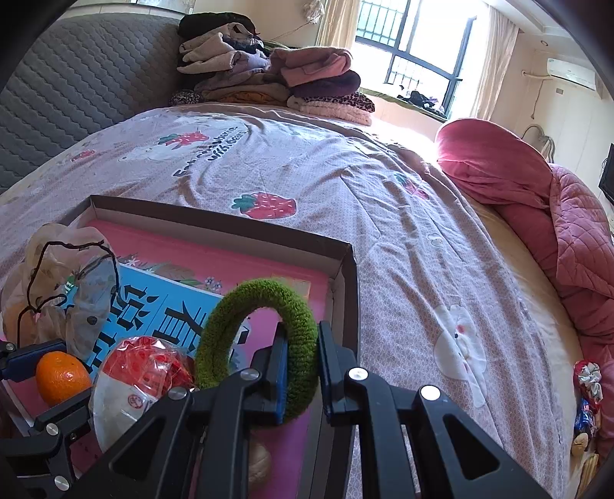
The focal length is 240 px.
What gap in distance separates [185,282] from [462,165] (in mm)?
672

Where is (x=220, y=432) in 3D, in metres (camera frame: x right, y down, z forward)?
(-0.024, 0.046, 0.051)

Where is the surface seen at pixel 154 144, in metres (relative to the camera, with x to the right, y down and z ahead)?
(-0.297, -0.247, 0.350)

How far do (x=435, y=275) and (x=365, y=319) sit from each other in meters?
0.11

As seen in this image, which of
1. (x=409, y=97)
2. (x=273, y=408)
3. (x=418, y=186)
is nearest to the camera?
(x=273, y=408)

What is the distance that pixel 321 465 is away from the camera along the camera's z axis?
3.49 inches

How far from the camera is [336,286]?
0.601ft

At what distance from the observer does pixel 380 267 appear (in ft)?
0.72

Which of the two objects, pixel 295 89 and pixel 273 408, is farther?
pixel 295 89

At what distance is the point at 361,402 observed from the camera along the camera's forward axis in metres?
0.07

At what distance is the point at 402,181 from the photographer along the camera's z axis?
369 mm

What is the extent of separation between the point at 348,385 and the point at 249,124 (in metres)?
0.60

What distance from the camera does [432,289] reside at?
0.20 m

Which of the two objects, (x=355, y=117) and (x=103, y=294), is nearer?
(x=103, y=294)

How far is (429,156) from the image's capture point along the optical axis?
580mm

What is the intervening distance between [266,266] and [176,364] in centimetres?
11.4

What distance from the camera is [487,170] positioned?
1.427ft

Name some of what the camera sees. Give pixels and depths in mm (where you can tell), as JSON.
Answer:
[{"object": "green fuzzy ring", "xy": [245, 318]}, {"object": "strawberry-print cover", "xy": [307, 172], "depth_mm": 336}, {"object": "pink quilt", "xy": [537, 200]}]
